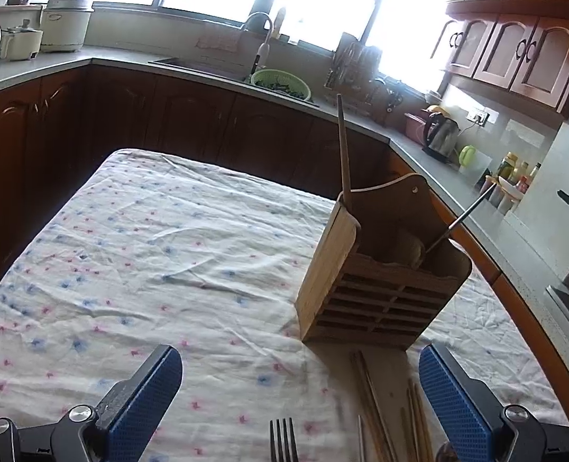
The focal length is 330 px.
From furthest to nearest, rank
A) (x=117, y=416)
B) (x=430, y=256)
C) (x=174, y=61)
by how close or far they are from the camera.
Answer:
(x=174, y=61) > (x=430, y=256) > (x=117, y=416)

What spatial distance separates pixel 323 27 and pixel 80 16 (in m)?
1.370

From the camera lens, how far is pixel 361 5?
164.7cm

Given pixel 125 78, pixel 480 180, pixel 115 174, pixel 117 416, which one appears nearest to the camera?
pixel 117 416

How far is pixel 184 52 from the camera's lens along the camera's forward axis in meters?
1.592

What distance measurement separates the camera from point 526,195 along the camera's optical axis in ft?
2.971

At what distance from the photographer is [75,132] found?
1.225m

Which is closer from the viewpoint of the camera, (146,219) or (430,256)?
(430,256)

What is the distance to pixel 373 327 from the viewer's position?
319mm

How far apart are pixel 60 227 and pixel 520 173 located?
5.000 feet

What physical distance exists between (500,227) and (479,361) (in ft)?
2.125

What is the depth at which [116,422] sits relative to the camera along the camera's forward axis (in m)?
0.064

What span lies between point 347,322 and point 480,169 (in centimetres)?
129.8

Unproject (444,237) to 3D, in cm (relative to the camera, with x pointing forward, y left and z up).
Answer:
(33.3, -17.8, -0.4)

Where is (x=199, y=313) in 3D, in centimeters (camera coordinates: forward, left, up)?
(30.0, 8.3, -7.8)

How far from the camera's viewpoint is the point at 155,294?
0.985 feet

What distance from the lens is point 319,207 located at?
576 millimetres

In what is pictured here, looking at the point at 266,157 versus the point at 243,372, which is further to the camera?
the point at 266,157

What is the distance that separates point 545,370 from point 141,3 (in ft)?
8.034

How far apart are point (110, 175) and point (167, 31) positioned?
1.559 meters

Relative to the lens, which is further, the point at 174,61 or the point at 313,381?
the point at 174,61

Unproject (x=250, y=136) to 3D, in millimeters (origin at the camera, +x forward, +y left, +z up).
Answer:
(1355, 147, 407)

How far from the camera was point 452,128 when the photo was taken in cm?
140.5
